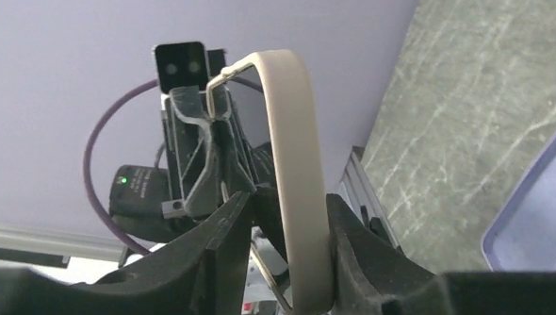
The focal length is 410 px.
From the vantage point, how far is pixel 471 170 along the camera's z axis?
1.327 feet

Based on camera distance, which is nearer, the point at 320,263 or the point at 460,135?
the point at 320,263

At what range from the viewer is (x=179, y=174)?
0.297 m

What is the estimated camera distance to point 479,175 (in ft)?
1.284

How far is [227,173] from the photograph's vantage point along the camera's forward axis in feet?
0.792

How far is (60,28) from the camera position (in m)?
0.645

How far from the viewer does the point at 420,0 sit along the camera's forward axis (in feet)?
1.974

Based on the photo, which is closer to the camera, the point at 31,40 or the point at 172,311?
the point at 172,311

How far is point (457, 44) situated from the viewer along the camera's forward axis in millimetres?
476

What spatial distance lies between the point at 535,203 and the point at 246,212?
28.2cm

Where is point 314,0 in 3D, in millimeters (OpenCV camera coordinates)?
(58, -248, 639)

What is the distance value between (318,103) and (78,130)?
417 millimetres

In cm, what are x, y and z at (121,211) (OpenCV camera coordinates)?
(-13.1, 4.5, 35.4)

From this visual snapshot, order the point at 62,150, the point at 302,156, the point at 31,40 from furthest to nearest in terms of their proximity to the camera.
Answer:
the point at 62,150 → the point at 31,40 → the point at 302,156

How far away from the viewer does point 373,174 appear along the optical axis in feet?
2.161

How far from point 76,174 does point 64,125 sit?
96 millimetres

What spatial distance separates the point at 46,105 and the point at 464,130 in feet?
2.122

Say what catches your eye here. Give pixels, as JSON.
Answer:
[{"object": "cream band", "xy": [293, 160]}]
